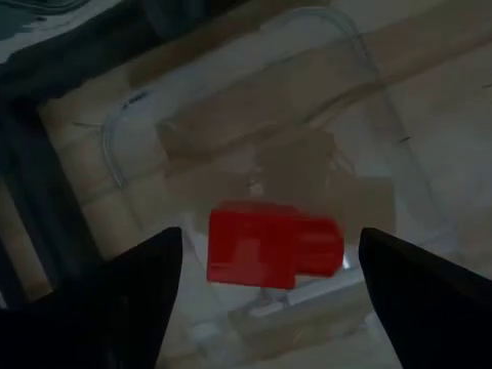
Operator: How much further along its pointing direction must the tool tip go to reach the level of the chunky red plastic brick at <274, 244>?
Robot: roughly 29mm
